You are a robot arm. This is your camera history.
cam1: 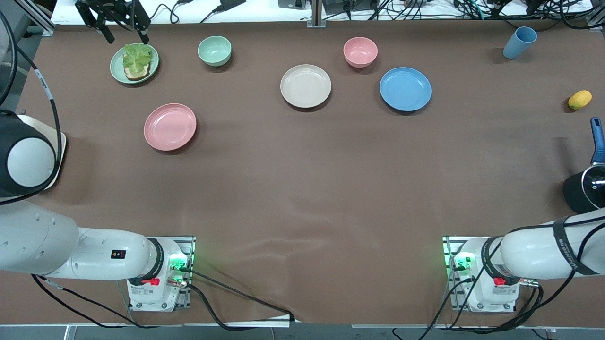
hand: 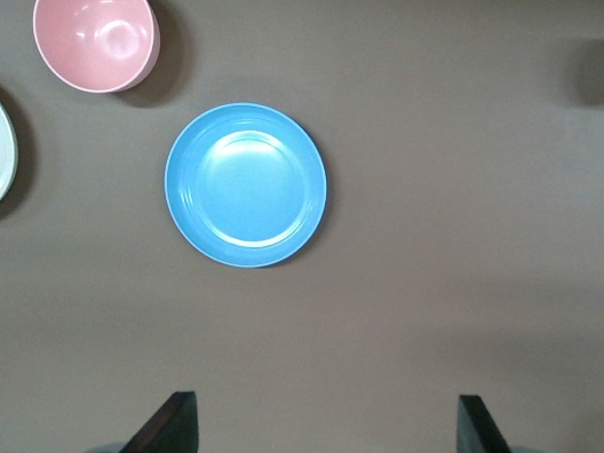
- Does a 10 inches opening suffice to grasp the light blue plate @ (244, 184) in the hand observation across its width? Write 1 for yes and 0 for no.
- 1
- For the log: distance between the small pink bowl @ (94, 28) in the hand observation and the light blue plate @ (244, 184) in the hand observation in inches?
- 10.0 inches
